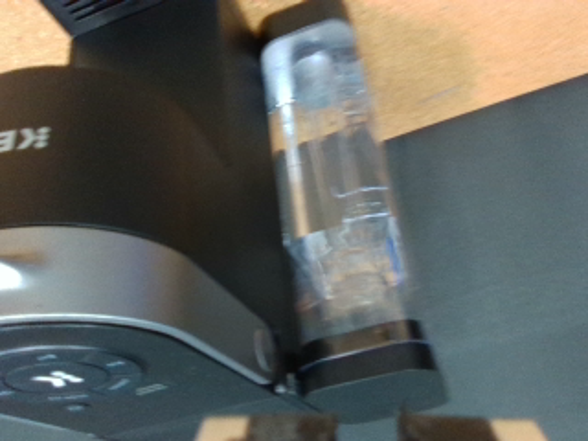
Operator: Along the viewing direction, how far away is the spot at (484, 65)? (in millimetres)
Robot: About 547 mm
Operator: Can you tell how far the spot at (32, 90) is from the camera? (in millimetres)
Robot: About 224 mm
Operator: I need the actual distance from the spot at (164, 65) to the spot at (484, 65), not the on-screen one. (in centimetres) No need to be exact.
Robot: About 32 cm
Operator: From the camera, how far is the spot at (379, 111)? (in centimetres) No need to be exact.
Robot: About 58 cm
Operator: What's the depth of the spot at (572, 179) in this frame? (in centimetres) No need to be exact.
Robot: About 54 cm
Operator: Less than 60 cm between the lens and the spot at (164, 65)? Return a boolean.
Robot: True
